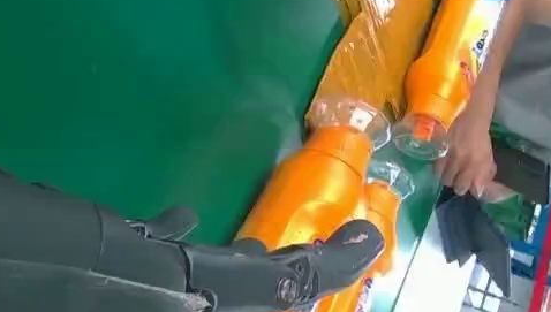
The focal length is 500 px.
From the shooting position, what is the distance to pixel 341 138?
370mm

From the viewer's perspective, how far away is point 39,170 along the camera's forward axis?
0.747 ft

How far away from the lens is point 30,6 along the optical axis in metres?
0.204

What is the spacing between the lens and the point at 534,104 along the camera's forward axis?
2.923 feet

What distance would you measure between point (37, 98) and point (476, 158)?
677 millimetres

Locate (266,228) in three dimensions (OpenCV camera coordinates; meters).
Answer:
(-0.006, 0.047, 0.333)

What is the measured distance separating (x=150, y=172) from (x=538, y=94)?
0.803m

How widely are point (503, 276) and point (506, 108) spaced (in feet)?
0.992

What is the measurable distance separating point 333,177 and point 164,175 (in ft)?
0.389

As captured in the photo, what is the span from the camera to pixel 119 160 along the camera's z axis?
0.871ft

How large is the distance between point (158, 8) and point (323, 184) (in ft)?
0.528

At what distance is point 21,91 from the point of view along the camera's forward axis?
21.0 cm

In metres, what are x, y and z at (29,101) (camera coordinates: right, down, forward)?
(-0.109, -0.024, 0.215)

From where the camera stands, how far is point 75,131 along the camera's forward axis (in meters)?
0.238

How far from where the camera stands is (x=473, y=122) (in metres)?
0.751

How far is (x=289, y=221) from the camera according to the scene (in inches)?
13.07

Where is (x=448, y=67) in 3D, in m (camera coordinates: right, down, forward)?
(0.190, -0.098, 0.547)

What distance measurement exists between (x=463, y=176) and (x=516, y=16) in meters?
0.280
